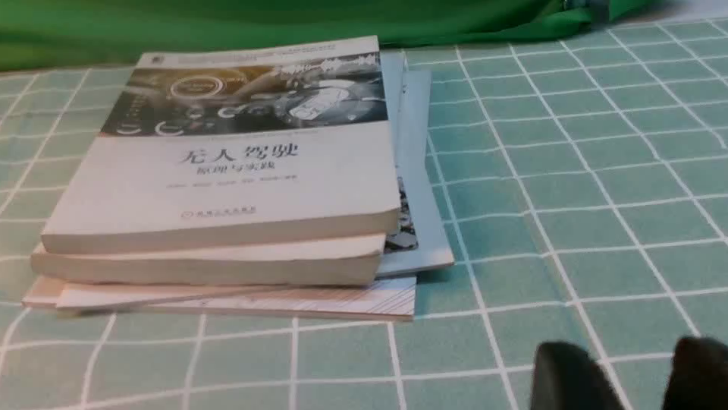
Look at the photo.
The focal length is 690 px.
<question>Measure how far point (96, 240) and point (392, 112) are from each other.
[a] 26 inches [b] 8 inches [c] 48 inches [d] 14 inches</question>
<answer>b</answer>
<question>Quick one: depth of point (657, 362)?
[a] 11 inches [b] 44 inches [c] 6 inches [d] 22 inches</question>
<answer>a</answer>
<question>How distant is point (211, 193) from point (657, 362)?
[a] 3 inches [b] 5 inches [c] 9 inches</question>
<answer>c</answer>
